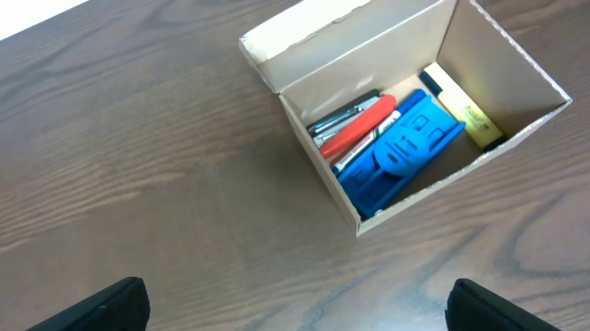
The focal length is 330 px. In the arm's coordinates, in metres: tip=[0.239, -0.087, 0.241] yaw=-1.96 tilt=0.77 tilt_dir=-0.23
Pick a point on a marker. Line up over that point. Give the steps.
Marker: pixel (483, 130)
Going straight down, the gripper lands at: (331, 287)
Gap right in the picture ≈ 0.164 m
Gap up in the picture ≈ 0.157 m
Picture right, in the arm's axes = (cos(yaw), sin(yaw)) = (cos(-1.96), sin(-1.96)) = (-0.379, -0.925)
Picture up, in the arm's axes = (-sin(yaw), cos(yaw)) = (0.925, -0.379)
Move = gap right × picture right + gap up × picture up = 0.164 × (-0.379, -0.925) + 0.157 × (0.925, -0.379) = (0.083, -0.211) m
Goal = tip + move = (0.239, -0.087) + (0.083, -0.211) = (0.322, -0.298) m
Distance to move = √(0.083² + (-0.211)²) = 0.227 m
Already lined up (within 0.02 m)? 0.227 ≥ 0.02, so no
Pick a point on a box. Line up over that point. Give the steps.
Box: pixel (339, 48)
Going straight down, the gripper lands at: (331, 287)
Gap right in the picture ≈ 0.018 m
Gap up in the picture ≈ 0.202 m
Picture right, in the arm's axes = (cos(yaw), sin(yaw)) = (cos(-1.96), sin(-1.96)) = (-0.379, -0.925)
Picture up, in the arm's axes = (-sin(yaw), cos(yaw)) = (0.925, -0.379)
Move = gap right × picture right + gap up × picture up = 0.018 × (-0.379, -0.925) + 0.202 × (0.925, -0.379) = (0.180, -0.093) m
Goal = tip + move = (0.239, -0.087) + (0.180, -0.093) = (0.419, -0.180) m
Distance to move = √(0.180² + (-0.093)²) = 0.203 m
Already lined up (within 0.02 m)? 0.203 ≥ 0.02, so no
